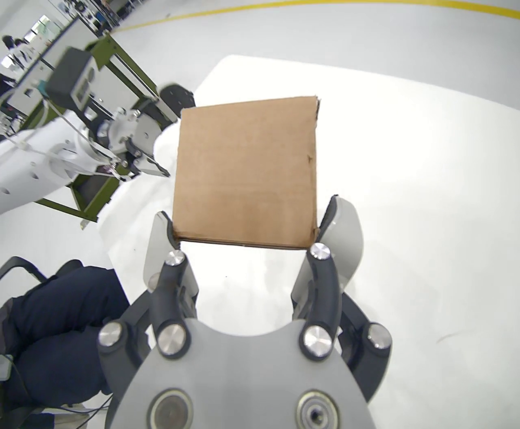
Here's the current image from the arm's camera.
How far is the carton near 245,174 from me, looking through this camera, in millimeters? 103 millimeters
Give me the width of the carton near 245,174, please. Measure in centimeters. 7.8 centimeters
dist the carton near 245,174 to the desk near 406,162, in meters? 0.258 meters
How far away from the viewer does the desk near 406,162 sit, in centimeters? 24.7 centimeters
